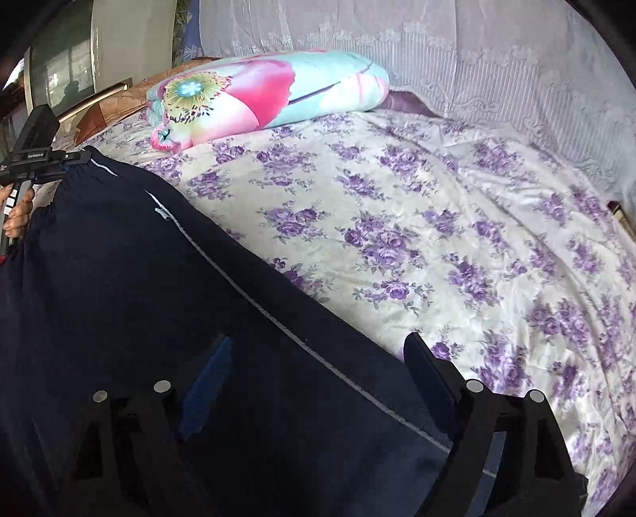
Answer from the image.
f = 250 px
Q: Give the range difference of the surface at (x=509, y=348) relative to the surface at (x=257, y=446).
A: Looks like 5.1 centimeters.
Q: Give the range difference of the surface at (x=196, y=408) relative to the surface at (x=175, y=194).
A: Looks like -13.5 centimeters.
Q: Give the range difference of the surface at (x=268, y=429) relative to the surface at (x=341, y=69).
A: Looks like -20.8 centimeters.
